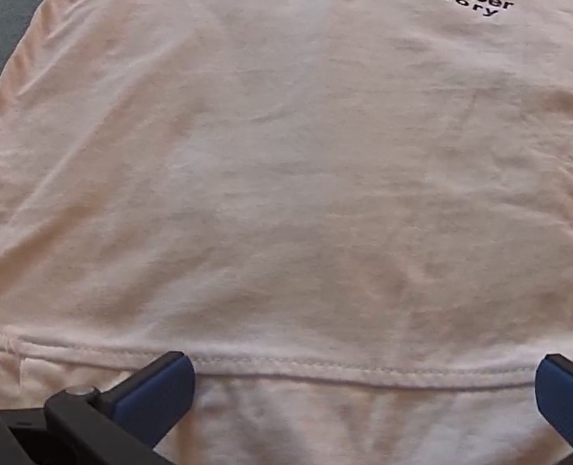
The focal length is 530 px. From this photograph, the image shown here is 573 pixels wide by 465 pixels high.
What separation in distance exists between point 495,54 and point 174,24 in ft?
0.497

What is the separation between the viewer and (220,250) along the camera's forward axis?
0.174 metres

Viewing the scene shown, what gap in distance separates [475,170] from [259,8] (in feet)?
0.421

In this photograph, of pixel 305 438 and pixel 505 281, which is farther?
pixel 505 281

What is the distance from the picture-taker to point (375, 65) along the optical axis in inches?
8.56

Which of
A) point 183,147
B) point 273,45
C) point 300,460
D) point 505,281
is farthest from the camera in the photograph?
point 273,45

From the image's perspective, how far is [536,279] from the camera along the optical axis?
0.555ft

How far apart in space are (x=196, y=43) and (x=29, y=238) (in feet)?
0.362

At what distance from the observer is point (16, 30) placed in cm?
23.2

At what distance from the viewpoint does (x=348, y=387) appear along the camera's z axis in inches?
6.01

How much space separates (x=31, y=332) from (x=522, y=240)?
0.570ft

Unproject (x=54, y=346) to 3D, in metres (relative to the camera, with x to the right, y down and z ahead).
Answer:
(-0.076, 0.036, 0.156)

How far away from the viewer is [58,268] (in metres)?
0.169

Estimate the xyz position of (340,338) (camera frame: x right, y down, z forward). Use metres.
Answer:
(0.016, 0.033, 0.160)

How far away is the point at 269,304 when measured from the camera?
16.5 centimetres

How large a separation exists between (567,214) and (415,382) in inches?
3.59

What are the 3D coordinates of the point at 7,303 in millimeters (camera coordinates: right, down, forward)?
(-97, 24, 162)

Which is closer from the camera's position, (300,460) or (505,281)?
(300,460)

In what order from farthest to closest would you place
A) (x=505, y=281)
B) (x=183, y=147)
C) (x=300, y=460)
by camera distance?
(x=183, y=147) → (x=505, y=281) → (x=300, y=460)

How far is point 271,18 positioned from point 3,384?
0.190 meters

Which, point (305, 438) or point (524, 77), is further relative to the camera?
point (524, 77)

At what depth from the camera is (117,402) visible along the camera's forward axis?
9.9 centimetres

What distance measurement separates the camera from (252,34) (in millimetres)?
226
